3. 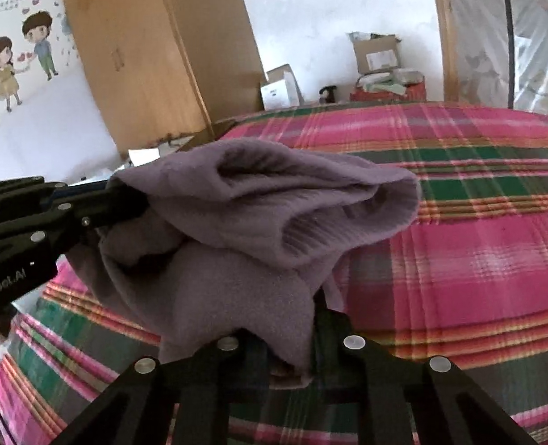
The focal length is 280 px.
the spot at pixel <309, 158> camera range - 10.2cm
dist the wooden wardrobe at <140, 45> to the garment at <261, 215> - 125.6cm
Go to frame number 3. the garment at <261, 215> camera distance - 9.8cm
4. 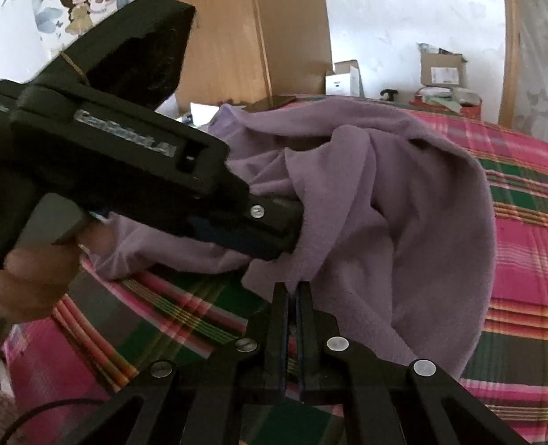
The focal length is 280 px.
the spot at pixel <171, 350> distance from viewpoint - 17.4cm
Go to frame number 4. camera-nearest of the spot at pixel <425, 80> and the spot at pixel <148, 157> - The spot at pixel <148, 157>
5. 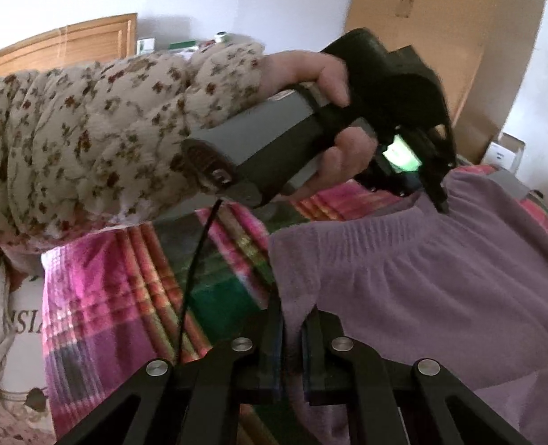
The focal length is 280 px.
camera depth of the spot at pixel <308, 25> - 115.8cm
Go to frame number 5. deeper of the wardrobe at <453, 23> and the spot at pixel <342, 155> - The wardrobe at <453, 23>
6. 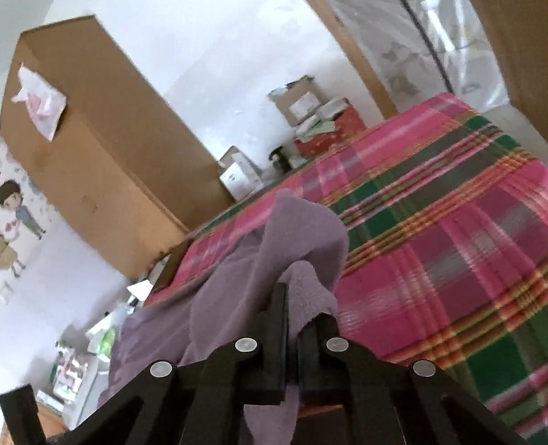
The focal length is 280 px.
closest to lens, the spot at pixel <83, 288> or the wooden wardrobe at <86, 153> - The wooden wardrobe at <86, 153>
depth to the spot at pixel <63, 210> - 137.3cm
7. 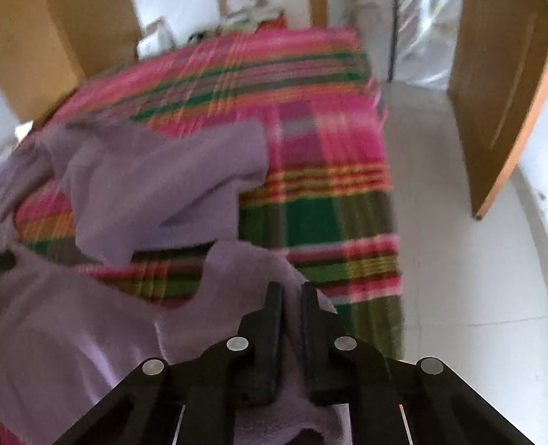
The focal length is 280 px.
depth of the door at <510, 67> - 53.0cm
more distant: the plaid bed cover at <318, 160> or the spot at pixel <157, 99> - The spot at pixel <157, 99>
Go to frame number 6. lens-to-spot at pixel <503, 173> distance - 21.0cm
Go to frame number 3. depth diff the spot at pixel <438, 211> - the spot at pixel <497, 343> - 10.1cm
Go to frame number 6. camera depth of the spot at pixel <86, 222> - 138.0cm
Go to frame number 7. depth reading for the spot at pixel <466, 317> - 69.6cm
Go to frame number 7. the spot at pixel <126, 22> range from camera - 105.7cm
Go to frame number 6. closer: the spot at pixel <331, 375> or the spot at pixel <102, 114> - The spot at pixel <331, 375>
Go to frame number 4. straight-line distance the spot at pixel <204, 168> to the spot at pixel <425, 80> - 130.8cm
